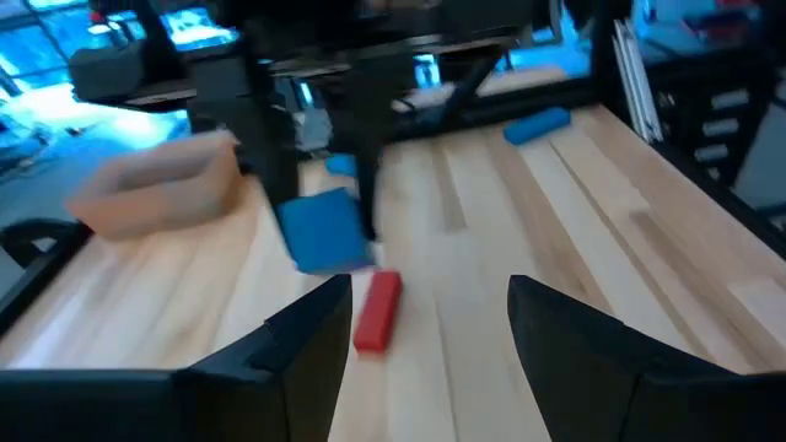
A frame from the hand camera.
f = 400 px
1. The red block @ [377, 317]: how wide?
1.0 inches
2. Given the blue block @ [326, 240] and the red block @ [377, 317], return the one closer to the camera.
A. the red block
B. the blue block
B
